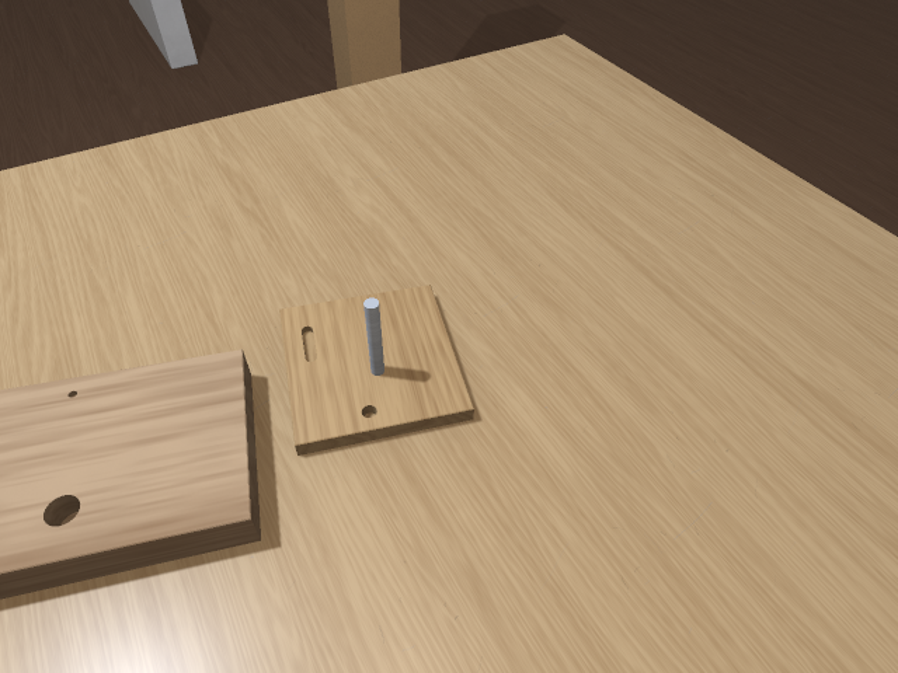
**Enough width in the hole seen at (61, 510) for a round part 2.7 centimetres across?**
no

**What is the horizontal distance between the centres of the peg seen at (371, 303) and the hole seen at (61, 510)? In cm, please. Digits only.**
16.0

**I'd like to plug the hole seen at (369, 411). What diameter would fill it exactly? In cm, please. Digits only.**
0.8

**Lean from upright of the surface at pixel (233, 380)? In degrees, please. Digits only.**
90

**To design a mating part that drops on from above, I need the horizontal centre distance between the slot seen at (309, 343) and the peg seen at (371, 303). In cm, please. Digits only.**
4.5

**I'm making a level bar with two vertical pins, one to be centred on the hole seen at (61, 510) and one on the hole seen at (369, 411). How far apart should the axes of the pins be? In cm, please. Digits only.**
14.4

